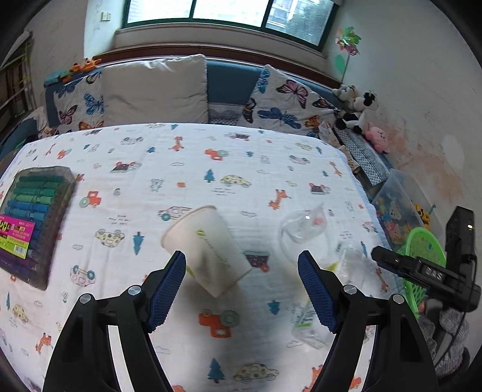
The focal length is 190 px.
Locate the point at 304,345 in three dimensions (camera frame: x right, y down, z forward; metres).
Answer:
(0.080, 0.174, 0.173)

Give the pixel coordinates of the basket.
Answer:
(427, 250)

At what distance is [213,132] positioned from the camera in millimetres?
399

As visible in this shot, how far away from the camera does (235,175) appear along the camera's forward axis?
324 mm

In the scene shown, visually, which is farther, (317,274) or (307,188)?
(307,188)

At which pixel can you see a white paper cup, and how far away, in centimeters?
(208,250), 17.2 centimeters

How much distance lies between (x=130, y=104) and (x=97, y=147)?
0.624 meters

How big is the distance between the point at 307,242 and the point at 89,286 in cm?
31.6

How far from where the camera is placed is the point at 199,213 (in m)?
0.188

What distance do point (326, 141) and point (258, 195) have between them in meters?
0.901

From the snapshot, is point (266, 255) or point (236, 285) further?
point (266, 255)

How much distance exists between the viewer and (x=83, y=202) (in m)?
0.224

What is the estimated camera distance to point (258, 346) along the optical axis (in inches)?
6.59

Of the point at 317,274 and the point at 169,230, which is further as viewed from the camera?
the point at 169,230

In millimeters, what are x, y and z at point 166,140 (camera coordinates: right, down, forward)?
(-153, -136, 350)

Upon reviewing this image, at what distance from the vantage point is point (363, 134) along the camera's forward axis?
972mm

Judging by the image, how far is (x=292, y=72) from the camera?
1134 millimetres

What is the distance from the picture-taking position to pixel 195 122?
2.954ft

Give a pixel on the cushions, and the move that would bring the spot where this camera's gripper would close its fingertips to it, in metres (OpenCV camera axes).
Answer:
[286, 99], offset (0.268, -0.644, 0.798)

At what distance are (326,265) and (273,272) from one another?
9.0cm
